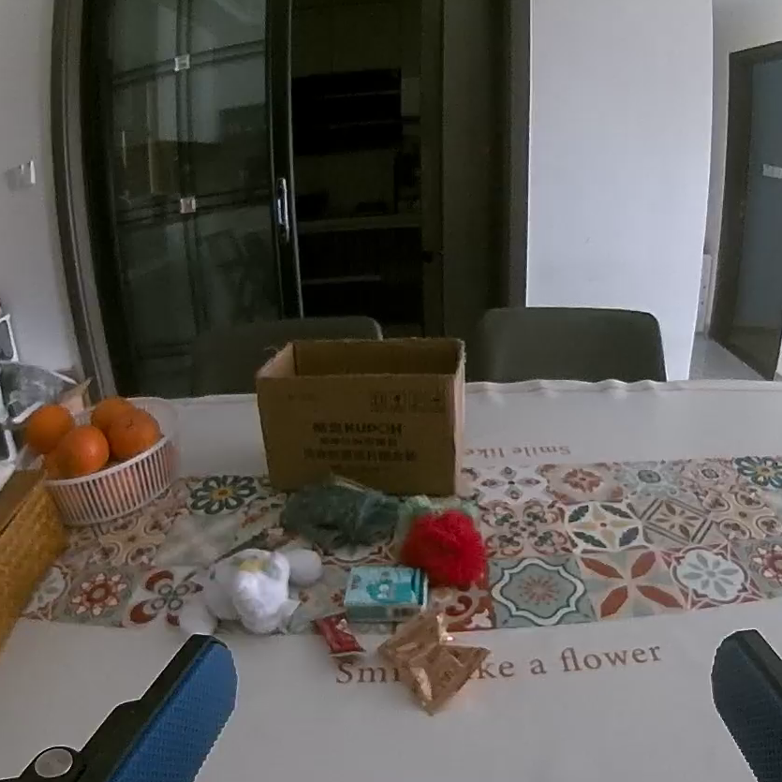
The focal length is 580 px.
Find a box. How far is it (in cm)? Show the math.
Location: (361, 415)
Opposite edges: (259, 417), (464, 417)
Size in the image = 464 - 259 = 205 px
Actual size ≈ 24.1 cm
Distance = focal length · actual size / size in the image = 580 · 24.1 / 205 = 68.2 cm
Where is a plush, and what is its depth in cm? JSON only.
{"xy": [256, 590], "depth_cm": 46.1}
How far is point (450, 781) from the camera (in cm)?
36.8
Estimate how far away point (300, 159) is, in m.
1.663
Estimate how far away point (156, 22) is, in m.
1.268
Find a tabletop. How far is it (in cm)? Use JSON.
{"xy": [557, 780], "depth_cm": 36.6}
